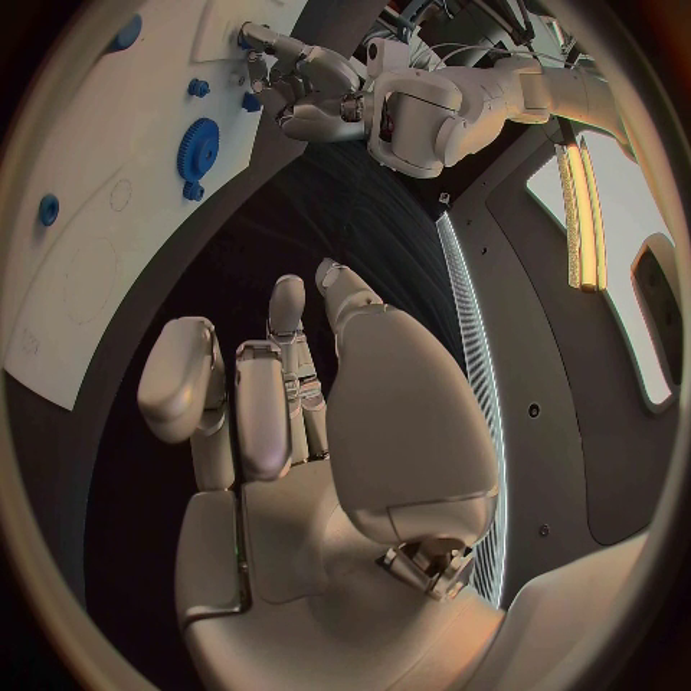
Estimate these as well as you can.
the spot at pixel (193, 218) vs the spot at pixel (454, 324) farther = the spot at pixel (454, 324)
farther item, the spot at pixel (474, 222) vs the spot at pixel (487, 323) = the spot at pixel (474, 222)
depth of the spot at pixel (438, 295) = 147 centimeters
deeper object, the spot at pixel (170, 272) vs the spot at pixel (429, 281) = the spot at pixel (429, 281)
